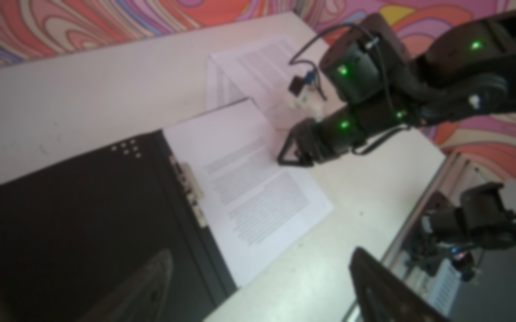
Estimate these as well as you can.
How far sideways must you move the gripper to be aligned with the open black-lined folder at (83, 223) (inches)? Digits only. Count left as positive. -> +10.2
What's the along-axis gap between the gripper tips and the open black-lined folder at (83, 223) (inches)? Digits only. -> 5.6
